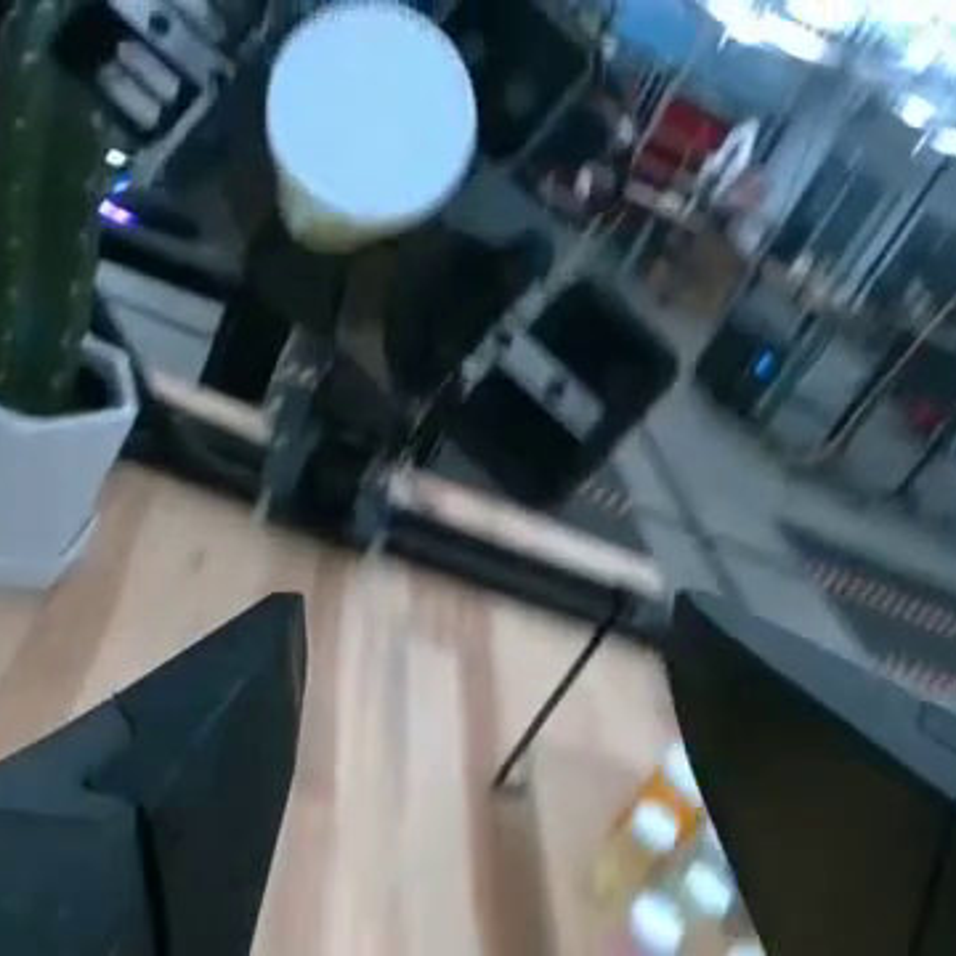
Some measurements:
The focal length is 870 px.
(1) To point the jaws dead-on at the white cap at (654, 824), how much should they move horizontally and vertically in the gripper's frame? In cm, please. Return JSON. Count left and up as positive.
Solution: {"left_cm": -12.6, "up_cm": -29.5}
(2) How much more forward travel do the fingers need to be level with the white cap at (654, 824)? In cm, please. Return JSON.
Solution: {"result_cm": 29.1}
